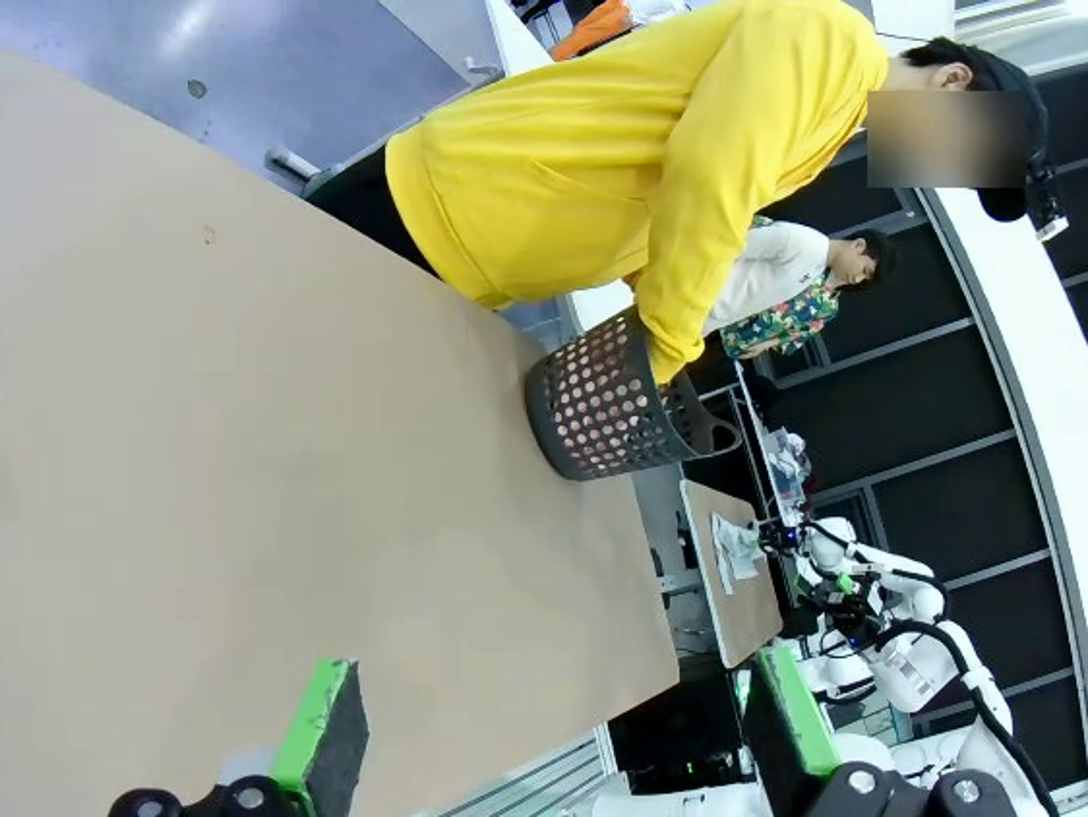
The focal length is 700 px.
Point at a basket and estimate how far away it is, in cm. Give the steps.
Pixel: (597, 411)
Opposite edges: (579, 339), (655, 465)
Apparent span = sqrt((655 - 579)^2 + (465 - 339)^2) = 147 px
Real span: about 20.7 cm
Distance = focal length * real span / apparent span = 700 * 20.7 / 147 = 98.6 cm
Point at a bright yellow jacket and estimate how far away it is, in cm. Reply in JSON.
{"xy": [624, 159], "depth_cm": 82.2}
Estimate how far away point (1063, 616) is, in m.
3.636
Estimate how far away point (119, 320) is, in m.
0.417
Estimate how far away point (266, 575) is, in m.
0.486
